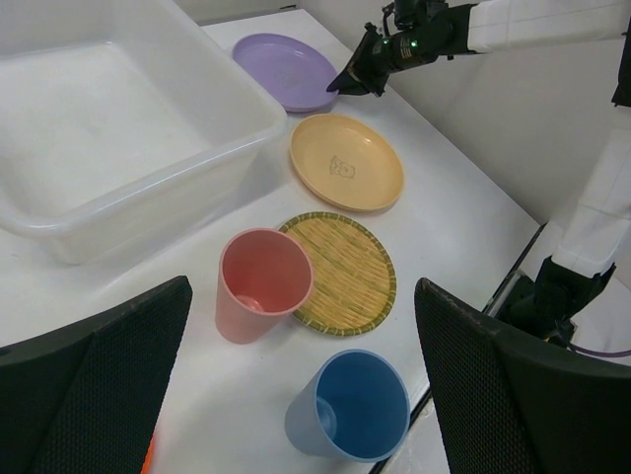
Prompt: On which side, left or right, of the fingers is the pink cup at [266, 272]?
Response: left

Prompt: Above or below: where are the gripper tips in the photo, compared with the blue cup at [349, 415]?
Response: above

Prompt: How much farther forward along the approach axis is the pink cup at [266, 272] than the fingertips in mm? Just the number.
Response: 151

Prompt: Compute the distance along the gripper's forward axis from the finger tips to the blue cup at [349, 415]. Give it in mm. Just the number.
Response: 32

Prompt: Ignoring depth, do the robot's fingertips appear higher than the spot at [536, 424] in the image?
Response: yes

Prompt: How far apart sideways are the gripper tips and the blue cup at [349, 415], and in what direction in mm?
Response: right: 41

